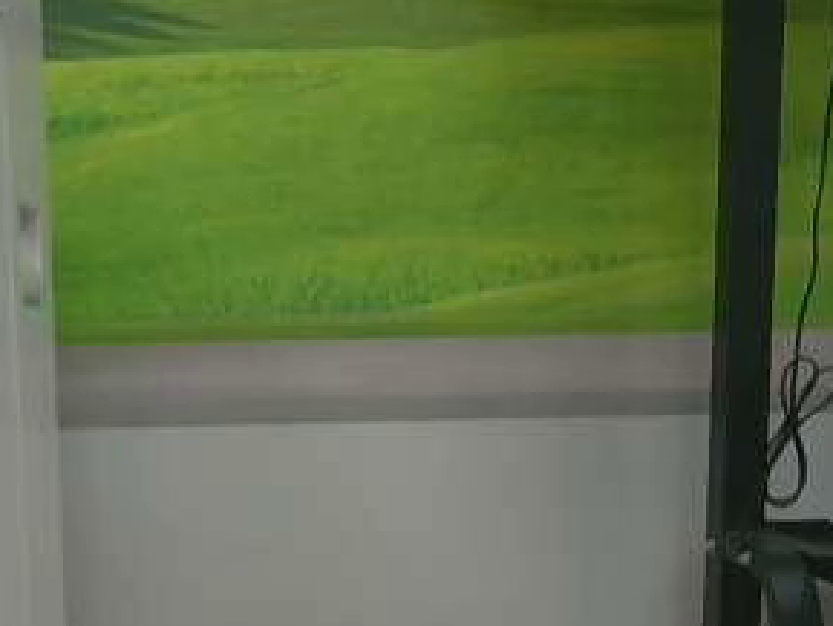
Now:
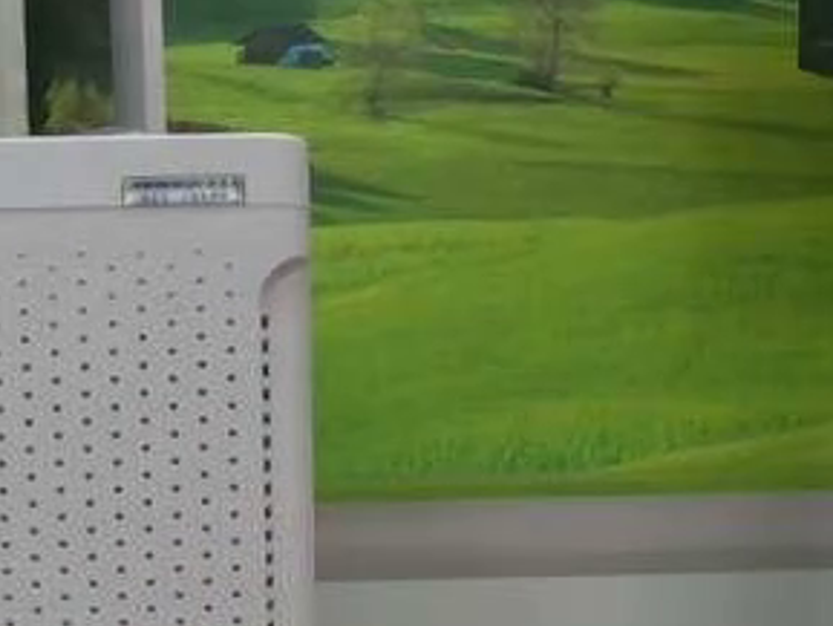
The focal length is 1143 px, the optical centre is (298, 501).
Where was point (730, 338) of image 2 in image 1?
[537, 174]
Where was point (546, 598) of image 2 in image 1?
[353, 445]
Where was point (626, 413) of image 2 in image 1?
[432, 252]
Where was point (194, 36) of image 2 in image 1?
out of view
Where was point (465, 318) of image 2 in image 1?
[264, 152]
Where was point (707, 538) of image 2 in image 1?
[518, 382]
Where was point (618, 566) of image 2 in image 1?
[426, 412]
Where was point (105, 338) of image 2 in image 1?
out of view
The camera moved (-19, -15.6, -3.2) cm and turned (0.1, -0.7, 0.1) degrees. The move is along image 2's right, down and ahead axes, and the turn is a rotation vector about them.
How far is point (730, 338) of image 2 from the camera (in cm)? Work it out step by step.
Match in image 1: (537, 174)
Lens distortion: small
Without the rotation = (537, 174) rotated by (-0.1, 0.7, -0.1) degrees = (551, 175)
Disparity in x = 551 - 730 = -179 px
Pixels from centre = 551 - 298 = 253 px
Depth = (focal length * move right - pixels from centre * move ahead) / disparity = (1143 * (-19) - 253 * (-3.2)) / (-179) = (-21717 - (-809.6)) / (-179) = -20907.4 / (-179) = 116.8 cm
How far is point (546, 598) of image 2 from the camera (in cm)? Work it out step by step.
Match in image 1: (353, 445)
Lens distortion: small
Without the rotation = (353, 445) rotated by (-0.1, 0.7, -0.1) degrees = (367, 447)
Disparity in x = 367 - 546 = -179 px
Pixels from centre = 367 - 298 = 69 px
Depth = (focal length * move right - pixels from centre * move ahead) / disparity = (1143 * (-19) - 69 * (-3.2)) / (-179) = (-21717 - (-220.8)) / (-179) = -21496.2 / (-179) = 120.1 cm
